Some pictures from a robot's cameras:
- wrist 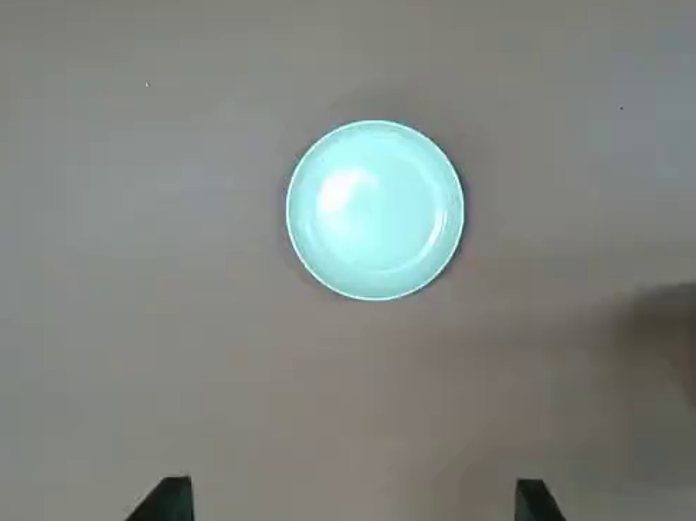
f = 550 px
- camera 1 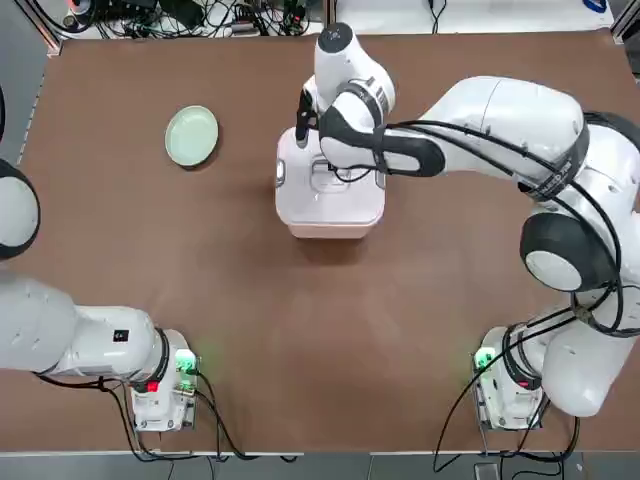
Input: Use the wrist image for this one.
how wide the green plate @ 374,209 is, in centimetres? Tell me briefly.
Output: The width of the green plate @ 374,209 is 19.9cm.
